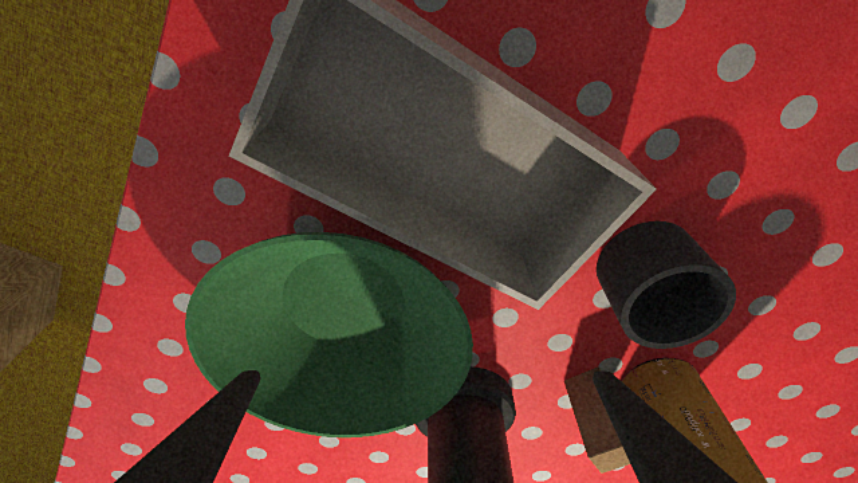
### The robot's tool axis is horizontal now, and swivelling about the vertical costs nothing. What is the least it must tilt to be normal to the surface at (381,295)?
90 degrees.

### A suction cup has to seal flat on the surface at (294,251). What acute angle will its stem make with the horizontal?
46 degrees.

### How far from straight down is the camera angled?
33 degrees.

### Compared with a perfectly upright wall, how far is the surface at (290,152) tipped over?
0 degrees.

